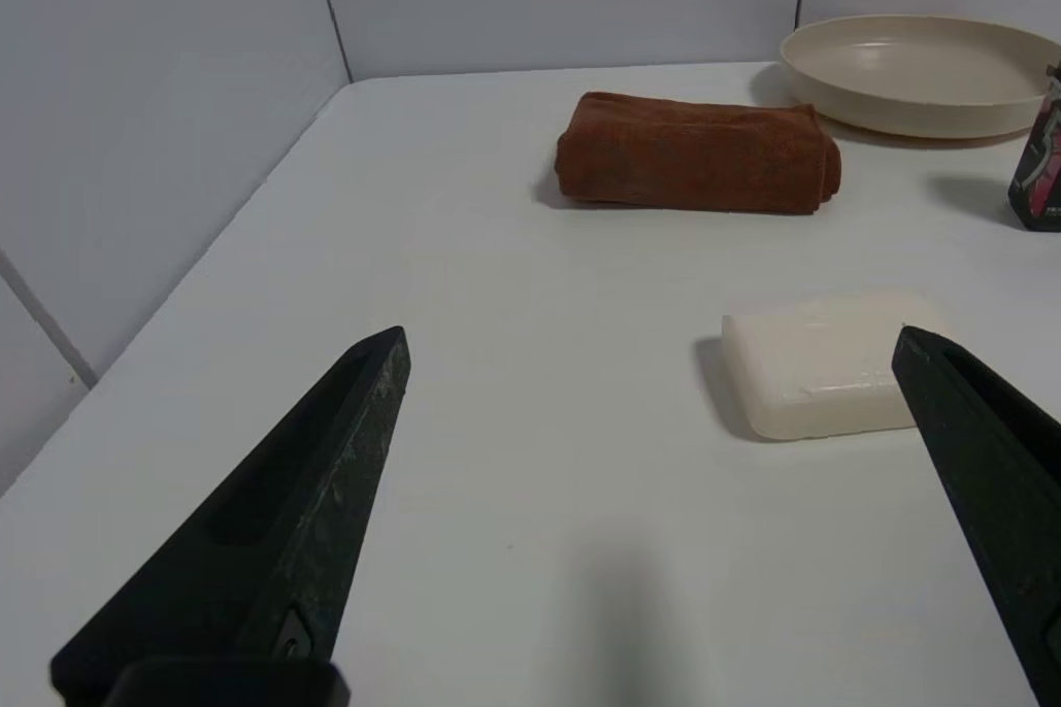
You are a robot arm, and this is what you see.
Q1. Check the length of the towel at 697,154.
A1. 6.3 in

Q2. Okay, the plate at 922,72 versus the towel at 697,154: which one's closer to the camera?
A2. the towel

